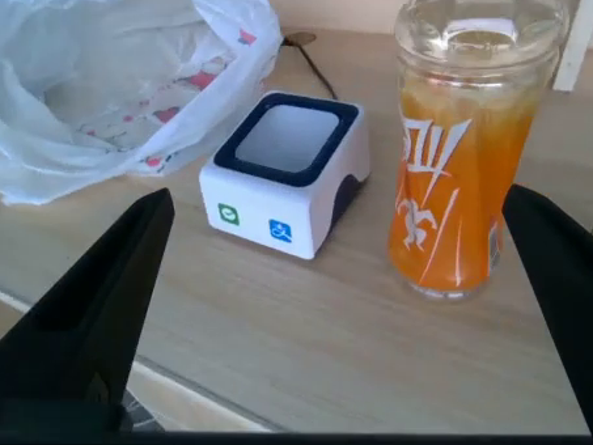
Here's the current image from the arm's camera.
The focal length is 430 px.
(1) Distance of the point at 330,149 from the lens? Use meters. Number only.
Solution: 0.297
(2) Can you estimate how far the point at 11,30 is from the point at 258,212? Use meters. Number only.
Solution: 0.413
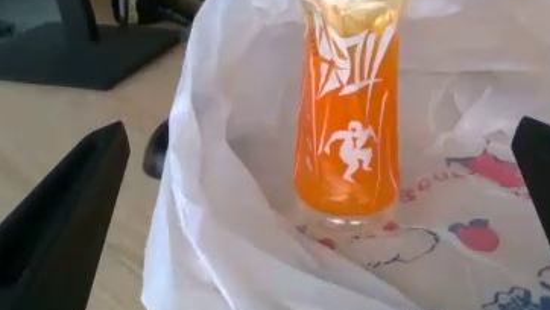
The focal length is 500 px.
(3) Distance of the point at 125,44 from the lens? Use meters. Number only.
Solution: 0.629
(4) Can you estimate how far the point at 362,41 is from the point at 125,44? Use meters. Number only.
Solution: 0.460
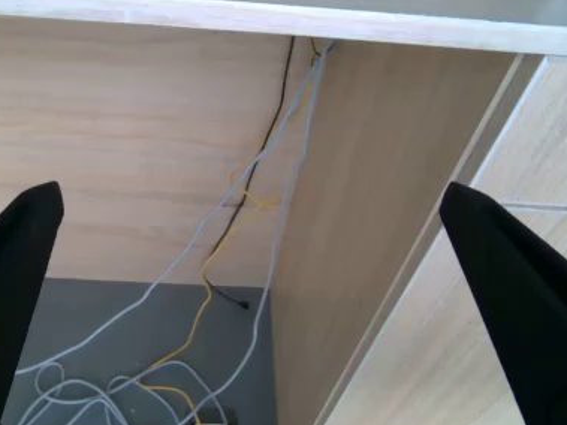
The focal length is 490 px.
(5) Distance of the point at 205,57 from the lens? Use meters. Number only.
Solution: 0.880
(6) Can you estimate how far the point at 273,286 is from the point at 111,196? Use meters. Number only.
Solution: 0.465
